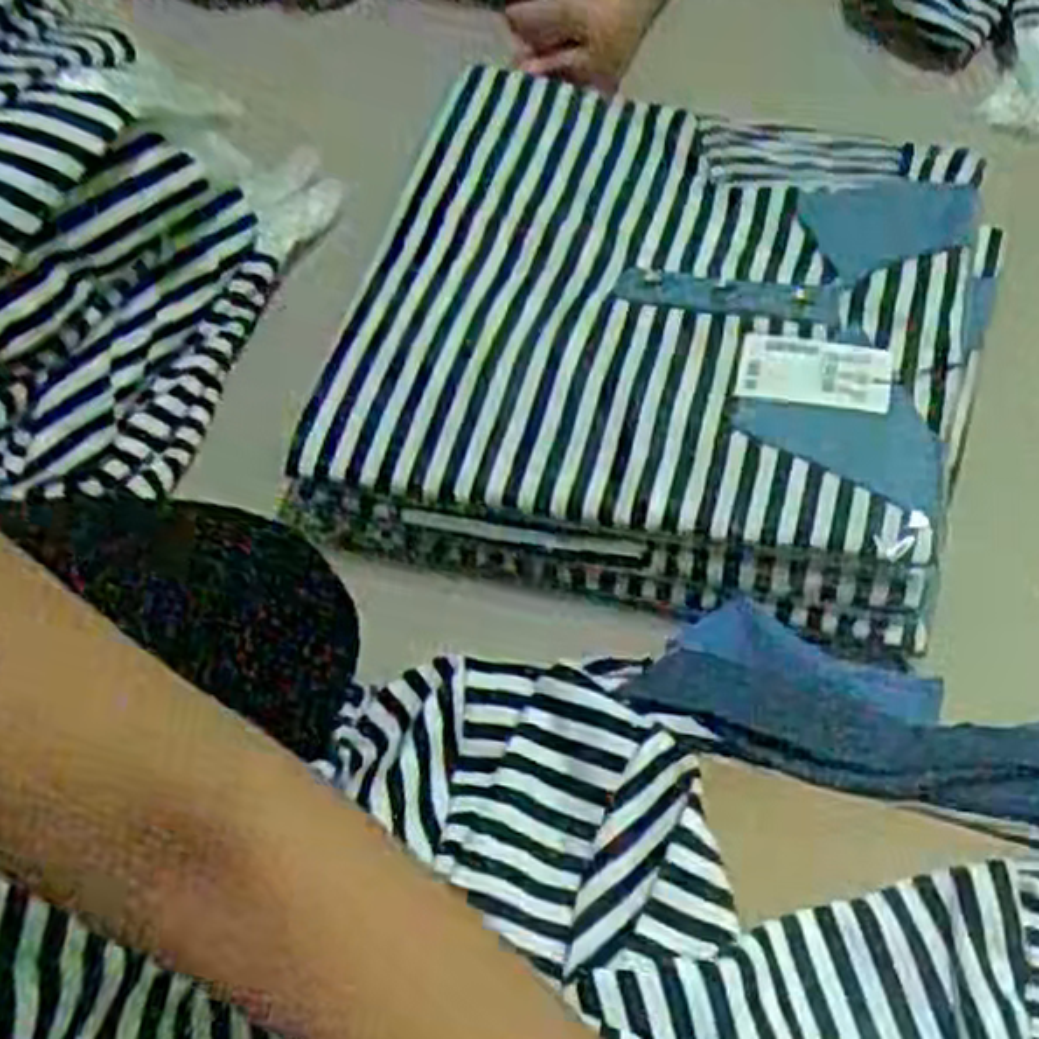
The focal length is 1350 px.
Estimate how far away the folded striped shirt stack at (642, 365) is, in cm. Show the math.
Endpoints: (356, 295), (970, 416)
Real size ≈ 29.5 cm
Size in pixels = √((970 - 356)² + (416 - 295)²) = 626 px
Depth = focal length × real size / size in pixels = 1350 × 29.5 / 626 = 63.6 cm
